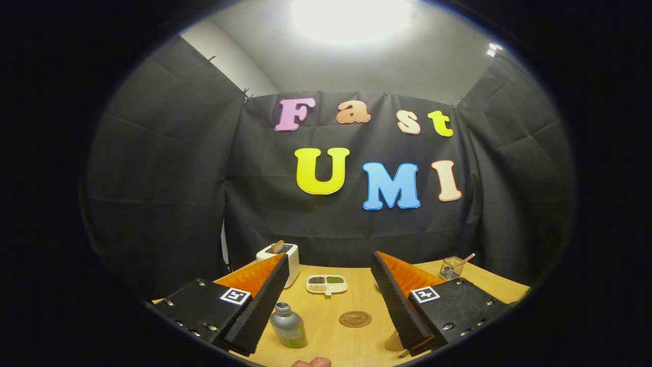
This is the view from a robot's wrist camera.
The straight-line distance between pixel column 341, row 295 and the white divided dish at column 326, row 285 is 8.9cm.
From pixel column 426, row 295 to pixel column 422, row 194 it is 93.7cm.
Measured from the camera, the white divided dish at column 326, row 285 is 55.4cm away.
The distance between the lens and pixel column 341, row 295 is 48.2cm.
Seen from the camera, pixel column 426, row 295 lies at a depth of 6.5cm.
